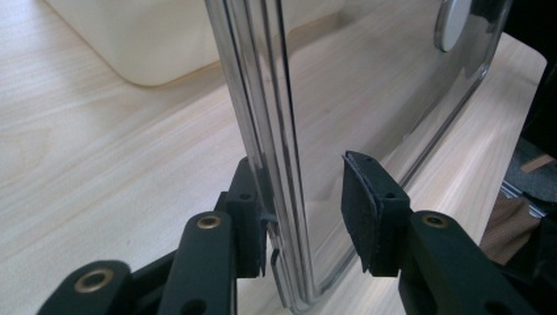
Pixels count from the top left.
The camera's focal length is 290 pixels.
Where along the depth axis is the surface at [97, 54], counting from the camera? Answer in cm. Reply in plain English. Answer: Roughly 22.2 cm from the viewpoint.
what is distance of the surface at [206, 26] to the camera
Answer in cm. Reply in plain English. Answer: The surface at [206, 26] sits about 20.4 cm away.
Is the surface at [377, 217] less than 4.4 cm from the camera? Write 1 for yes and 0 for no. Answer: 0
How much farther away does the surface at [108, 64] sit than the surface at [13, 125]? Answer in cm. Reply in plain English. Answer: The gap is 4.4 cm.
